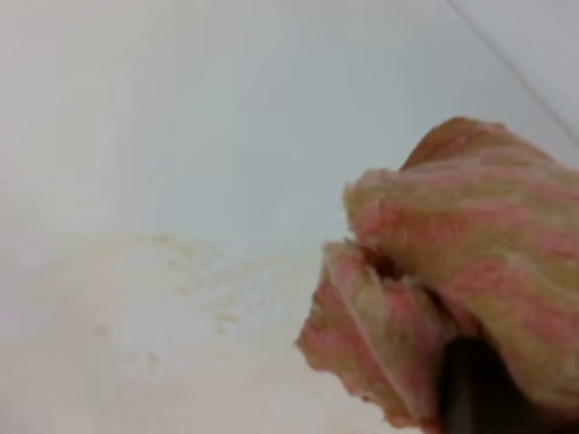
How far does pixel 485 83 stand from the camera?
1.240 feet

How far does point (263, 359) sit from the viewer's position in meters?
0.315

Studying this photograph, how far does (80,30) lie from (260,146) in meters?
0.125

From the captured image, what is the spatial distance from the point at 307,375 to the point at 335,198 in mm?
108

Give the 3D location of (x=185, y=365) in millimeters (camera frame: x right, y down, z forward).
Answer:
(-52, 74, 307)

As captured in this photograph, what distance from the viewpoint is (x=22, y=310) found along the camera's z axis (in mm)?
297

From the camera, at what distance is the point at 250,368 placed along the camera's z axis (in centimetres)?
31.3

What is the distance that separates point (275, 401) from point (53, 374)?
12.1cm

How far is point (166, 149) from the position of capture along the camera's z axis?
1.067ft

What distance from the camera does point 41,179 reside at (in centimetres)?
31.0

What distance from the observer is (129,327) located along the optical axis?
30.5 centimetres

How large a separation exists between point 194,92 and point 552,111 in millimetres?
248

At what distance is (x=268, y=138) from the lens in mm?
339

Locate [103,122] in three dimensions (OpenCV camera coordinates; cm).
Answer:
(-10.2, -6.4, 32.1)
